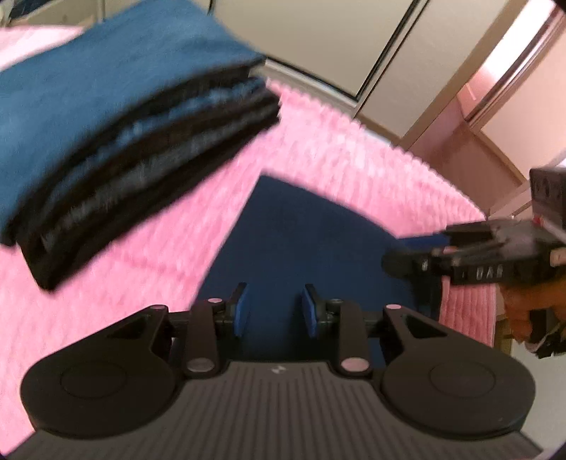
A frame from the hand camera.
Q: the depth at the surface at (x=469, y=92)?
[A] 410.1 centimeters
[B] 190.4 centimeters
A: B
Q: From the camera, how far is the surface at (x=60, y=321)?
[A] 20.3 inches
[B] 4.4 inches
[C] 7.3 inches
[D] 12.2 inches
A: C
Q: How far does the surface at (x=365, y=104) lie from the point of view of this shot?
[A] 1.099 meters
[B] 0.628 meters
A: A
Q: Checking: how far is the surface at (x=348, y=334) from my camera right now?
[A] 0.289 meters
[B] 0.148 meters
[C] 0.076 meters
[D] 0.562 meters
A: C
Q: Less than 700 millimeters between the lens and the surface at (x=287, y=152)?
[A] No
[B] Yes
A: B
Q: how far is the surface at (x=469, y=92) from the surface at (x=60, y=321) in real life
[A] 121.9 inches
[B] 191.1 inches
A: A
